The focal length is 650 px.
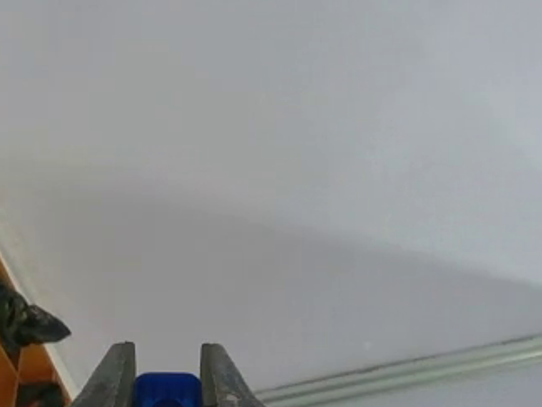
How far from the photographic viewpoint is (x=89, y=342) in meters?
0.867

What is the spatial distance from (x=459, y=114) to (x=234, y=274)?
32.0 cm

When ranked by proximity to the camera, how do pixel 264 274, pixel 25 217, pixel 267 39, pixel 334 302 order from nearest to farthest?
1. pixel 267 39
2. pixel 25 217
3. pixel 264 274
4. pixel 334 302

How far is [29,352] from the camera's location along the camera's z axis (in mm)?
632

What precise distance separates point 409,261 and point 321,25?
0.364 m

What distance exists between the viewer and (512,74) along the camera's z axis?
0.708m

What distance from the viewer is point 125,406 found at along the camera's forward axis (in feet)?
0.351

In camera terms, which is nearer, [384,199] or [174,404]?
[174,404]

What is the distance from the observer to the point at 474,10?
2.146ft

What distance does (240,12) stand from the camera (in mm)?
612

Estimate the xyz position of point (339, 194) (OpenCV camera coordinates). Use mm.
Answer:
(76, -9, 776)

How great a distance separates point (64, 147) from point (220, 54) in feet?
0.612

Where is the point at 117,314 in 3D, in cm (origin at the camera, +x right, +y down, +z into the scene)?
(-20.4, 14.7, 83.9)

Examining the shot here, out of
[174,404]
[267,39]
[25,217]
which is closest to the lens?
[174,404]

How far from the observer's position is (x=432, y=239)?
0.856 meters

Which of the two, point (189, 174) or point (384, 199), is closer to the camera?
point (189, 174)

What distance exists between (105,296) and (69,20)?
36.6 centimetres

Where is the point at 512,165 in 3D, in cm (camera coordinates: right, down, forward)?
(27.2, -4.0, 79.3)

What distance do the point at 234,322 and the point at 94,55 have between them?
43.3cm

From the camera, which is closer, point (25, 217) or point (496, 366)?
point (25, 217)

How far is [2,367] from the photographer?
537mm

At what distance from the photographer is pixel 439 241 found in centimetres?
86.1

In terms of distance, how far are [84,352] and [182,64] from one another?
456 millimetres
